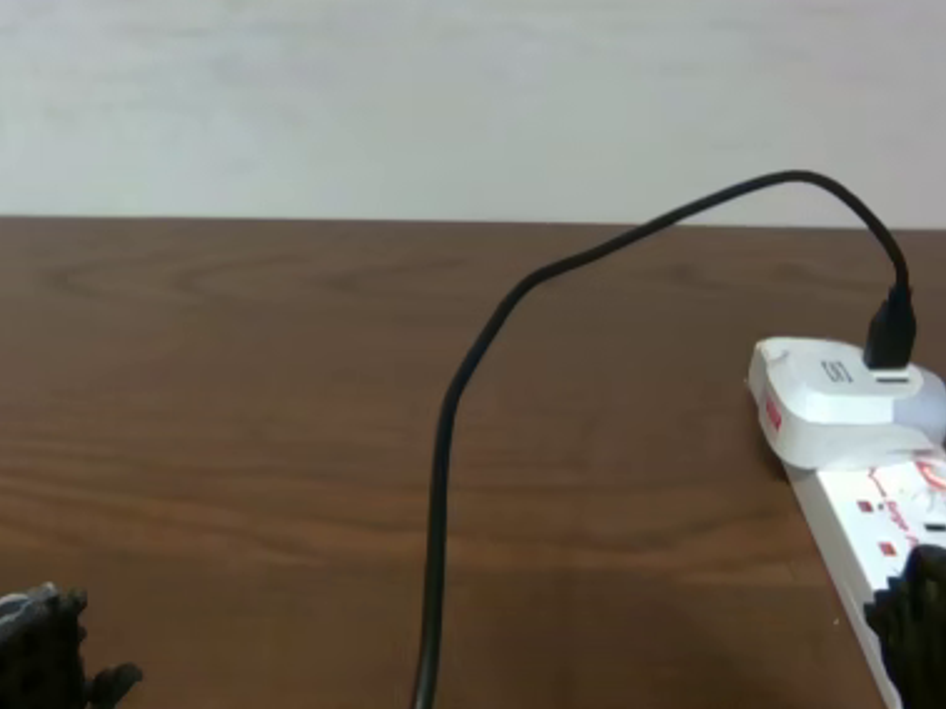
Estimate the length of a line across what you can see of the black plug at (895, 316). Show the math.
Physical span: about 3.5 cm
Endpoints: (884, 368), (902, 286)
Span in the image = sqrt((902 - 884)^2 + (368 - 286)^2) = 84 px
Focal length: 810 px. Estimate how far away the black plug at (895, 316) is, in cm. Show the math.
Depth = focal length * physical span / span in the image = 810 * 3.5 / 84 = 33.8 cm
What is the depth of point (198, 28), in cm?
57.1
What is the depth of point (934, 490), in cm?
32.0
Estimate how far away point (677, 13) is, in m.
0.541
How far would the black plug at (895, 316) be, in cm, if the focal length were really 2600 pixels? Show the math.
Depth = focal length * physical span / span in the image = 2600 * 3.5 / 84 = 108.3 cm
